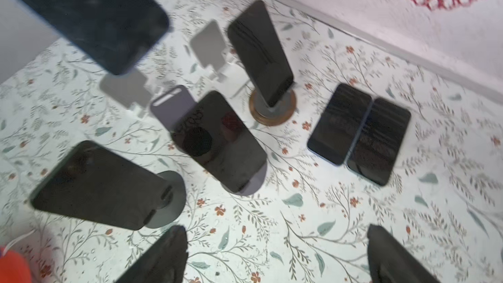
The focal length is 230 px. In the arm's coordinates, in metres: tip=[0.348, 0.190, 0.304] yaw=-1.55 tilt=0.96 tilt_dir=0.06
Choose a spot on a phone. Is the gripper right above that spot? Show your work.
Phone: at (330, 140)
Where the gripper would land: (287, 238)
Offset right in the image ≈ 0.082 m
Offset up in the image ≈ 0.143 m
Image right, in the arm's axes = (cos(yaw), sin(yaw)) = (cos(-1.55), sin(-1.55)) = (0.021, -1.000)
Image up, in the arm's axes = (-sin(yaw), cos(yaw)) = (1.000, 0.021)
Move = offset right · image right + offset up · image up = 0.082 · (0.021, -1.000) + 0.143 · (1.000, 0.021) = (0.145, -0.079) m
Target = tip + move = (0.348, 0.190) + (0.145, -0.079) = (0.493, 0.111) m
Length of the move = √(0.145² + (-0.079)²) = 0.165 m
Lined up (within 0.02 m)? 0.165 ≥ 0.02, so no
